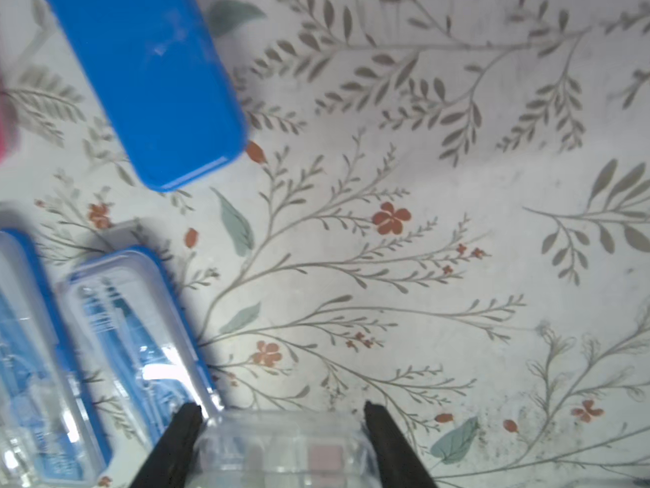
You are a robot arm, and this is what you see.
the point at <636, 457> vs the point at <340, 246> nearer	The point at <340, 246>.
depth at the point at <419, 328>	16.6 cm.
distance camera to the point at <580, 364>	16.8 cm.
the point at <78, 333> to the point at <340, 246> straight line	15.9 cm.
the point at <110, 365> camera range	16.4 cm.
